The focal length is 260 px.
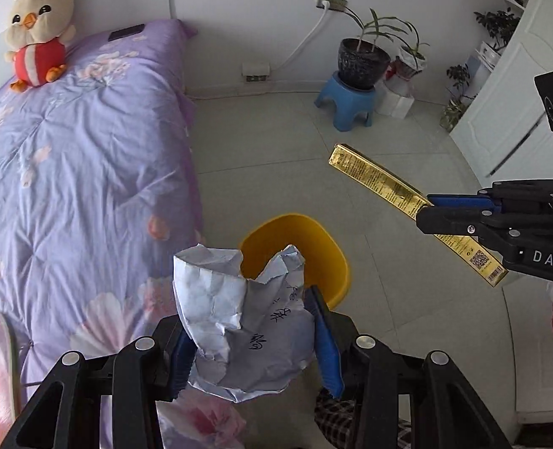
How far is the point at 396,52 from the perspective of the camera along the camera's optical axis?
1135 millimetres

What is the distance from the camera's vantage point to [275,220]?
21.87 inches

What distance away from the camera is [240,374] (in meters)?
0.078

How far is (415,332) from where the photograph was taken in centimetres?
84.5

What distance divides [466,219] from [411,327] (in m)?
0.930

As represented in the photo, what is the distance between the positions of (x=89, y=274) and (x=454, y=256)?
1353mm

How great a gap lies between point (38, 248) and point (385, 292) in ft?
3.520

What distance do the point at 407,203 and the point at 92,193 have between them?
498 mm

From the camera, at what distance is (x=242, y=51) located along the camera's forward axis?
106.9 centimetres

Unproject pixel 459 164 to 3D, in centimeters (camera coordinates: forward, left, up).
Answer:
(134.4, -119.8, 38.6)

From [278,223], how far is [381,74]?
98.6 centimetres

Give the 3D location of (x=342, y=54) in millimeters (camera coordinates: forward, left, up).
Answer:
(985, -320, 781)

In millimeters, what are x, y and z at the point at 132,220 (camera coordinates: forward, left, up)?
(387, 240, 8)

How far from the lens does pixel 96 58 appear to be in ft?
2.100

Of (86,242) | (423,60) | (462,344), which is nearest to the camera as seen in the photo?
(86,242)

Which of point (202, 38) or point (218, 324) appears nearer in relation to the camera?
point (218, 324)

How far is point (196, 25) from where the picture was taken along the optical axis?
865 mm

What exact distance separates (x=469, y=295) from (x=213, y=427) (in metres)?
1.211

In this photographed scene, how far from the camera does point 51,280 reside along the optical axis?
1.076ft

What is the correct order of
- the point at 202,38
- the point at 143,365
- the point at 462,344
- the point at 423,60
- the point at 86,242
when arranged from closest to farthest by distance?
the point at 143,365, the point at 86,242, the point at 462,344, the point at 202,38, the point at 423,60

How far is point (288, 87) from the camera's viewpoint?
134.3 cm

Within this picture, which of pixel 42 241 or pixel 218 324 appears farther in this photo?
pixel 42 241

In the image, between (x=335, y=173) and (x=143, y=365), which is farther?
(x=335, y=173)
